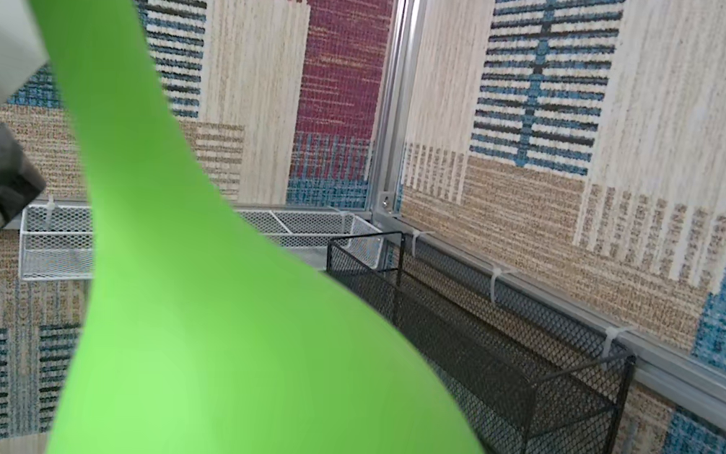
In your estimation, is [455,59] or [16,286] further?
[455,59]

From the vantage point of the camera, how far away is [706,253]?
44.6cm

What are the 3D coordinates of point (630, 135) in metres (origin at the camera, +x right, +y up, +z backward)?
(0.240, 0.079, -0.488)

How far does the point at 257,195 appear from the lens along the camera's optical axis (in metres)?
0.679

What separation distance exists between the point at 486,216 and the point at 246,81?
345 mm

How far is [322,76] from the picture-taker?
0.685 meters

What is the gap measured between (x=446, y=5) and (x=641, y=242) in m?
0.375

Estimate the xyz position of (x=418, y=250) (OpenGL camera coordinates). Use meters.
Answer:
(0.070, -0.030, -0.677)

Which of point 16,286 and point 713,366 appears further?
point 16,286

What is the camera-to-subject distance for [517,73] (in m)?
0.584

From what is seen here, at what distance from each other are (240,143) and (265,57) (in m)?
0.111

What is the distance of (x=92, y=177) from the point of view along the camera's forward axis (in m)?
0.059

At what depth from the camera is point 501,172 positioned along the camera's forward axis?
608mm

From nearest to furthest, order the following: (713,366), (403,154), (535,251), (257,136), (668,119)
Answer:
1. (713,366)
2. (668,119)
3. (535,251)
4. (257,136)
5. (403,154)

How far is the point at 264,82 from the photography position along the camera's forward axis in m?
0.639

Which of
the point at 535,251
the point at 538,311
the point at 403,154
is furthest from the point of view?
the point at 403,154

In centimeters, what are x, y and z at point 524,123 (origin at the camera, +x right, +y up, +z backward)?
(17.5, 11.0, -57.9)

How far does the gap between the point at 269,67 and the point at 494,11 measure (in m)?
0.284

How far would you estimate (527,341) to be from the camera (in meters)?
0.541

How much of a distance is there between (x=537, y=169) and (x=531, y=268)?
0.338 ft

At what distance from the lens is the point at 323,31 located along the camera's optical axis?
0.669m

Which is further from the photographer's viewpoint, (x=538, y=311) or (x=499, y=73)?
(x=499, y=73)

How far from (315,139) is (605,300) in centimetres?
40.3
